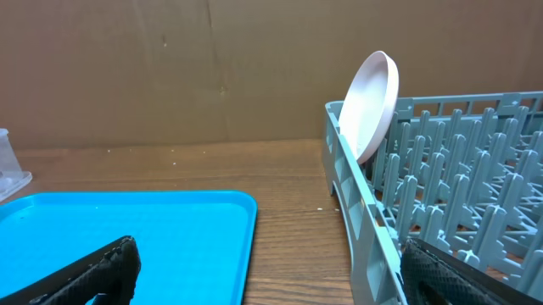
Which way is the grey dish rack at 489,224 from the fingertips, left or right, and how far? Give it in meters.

Right: 0.190 meters

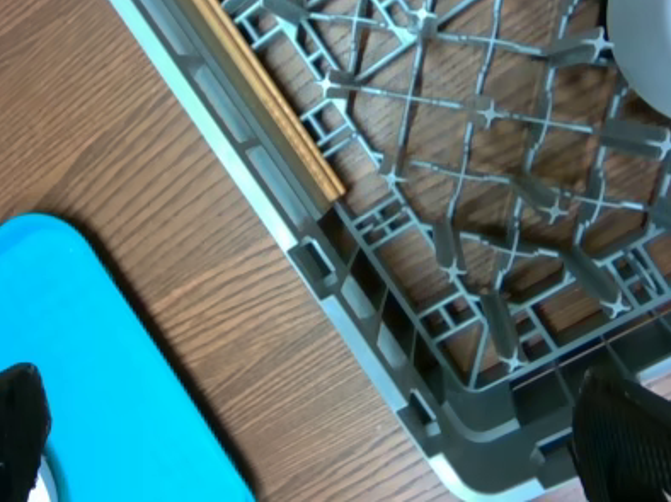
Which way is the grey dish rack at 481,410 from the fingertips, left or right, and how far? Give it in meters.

Right: 0.100 meters

